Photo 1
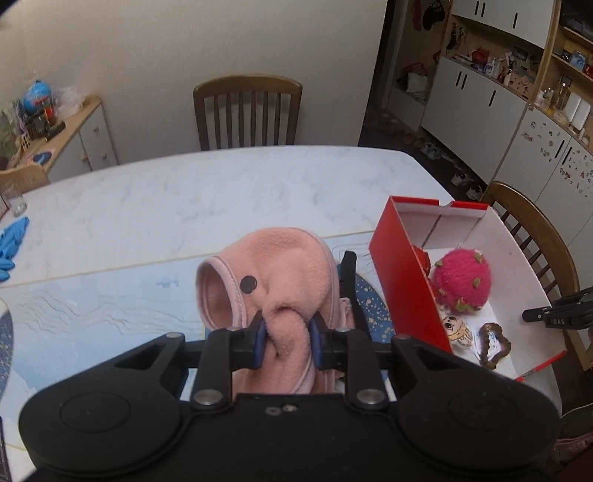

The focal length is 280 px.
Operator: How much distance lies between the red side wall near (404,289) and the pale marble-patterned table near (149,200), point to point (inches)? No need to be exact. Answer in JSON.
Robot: {"result_in": 18}
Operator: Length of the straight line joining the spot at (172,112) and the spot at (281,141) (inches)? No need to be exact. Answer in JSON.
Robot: {"result_in": 20}
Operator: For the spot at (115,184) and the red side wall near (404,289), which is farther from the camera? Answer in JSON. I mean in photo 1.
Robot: {"result": "spot at (115,184)"}
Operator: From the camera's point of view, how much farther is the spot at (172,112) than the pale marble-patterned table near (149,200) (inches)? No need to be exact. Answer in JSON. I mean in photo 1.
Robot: {"result_in": 22}
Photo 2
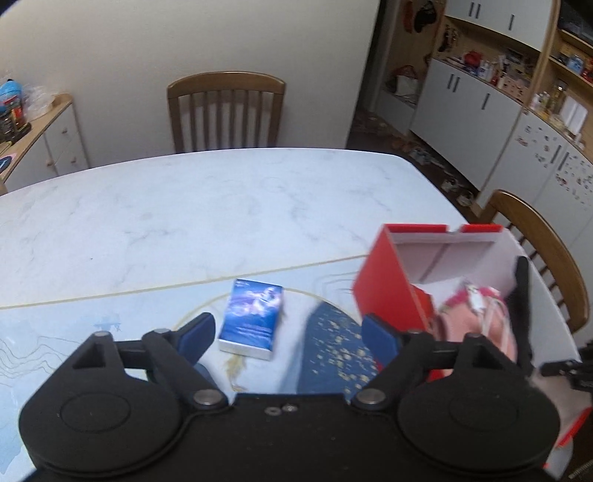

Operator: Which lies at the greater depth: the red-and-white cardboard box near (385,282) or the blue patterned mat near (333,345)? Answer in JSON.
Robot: {"result": "blue patterned mat"}
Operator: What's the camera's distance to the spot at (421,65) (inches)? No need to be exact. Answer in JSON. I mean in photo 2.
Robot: {"result_in": 80}
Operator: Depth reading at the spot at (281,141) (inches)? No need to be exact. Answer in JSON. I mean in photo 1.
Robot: {"result_in": 47}
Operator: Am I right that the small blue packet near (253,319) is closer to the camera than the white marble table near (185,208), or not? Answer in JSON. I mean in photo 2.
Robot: {"result": true}
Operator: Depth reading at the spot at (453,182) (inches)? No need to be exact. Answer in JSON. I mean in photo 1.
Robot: {"result_in": 77}
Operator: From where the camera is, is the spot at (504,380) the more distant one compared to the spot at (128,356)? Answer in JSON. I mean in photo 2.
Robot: {"result": false}
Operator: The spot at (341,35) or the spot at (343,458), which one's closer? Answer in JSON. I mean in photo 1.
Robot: {"result": "spot at (343,458)"}
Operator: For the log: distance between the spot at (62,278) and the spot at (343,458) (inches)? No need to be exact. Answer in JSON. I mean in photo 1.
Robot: {"result_in": 19}
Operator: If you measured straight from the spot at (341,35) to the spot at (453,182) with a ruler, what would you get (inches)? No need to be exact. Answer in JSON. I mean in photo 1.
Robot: {"result_in": 61}
